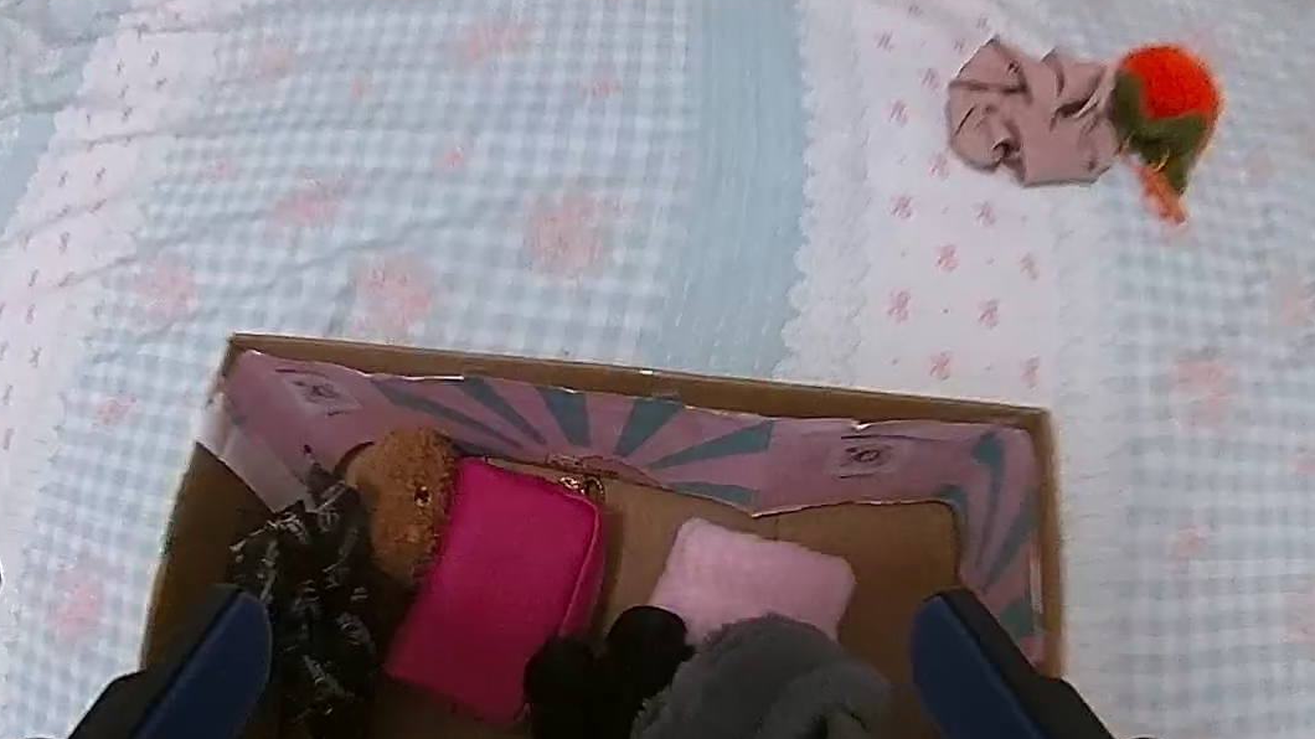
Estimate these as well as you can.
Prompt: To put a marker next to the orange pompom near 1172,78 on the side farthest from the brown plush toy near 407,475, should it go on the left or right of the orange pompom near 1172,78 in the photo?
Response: Right.

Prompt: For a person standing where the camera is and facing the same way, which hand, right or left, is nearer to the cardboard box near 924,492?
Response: Right.

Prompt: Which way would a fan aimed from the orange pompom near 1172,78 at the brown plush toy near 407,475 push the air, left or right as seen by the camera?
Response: Left.

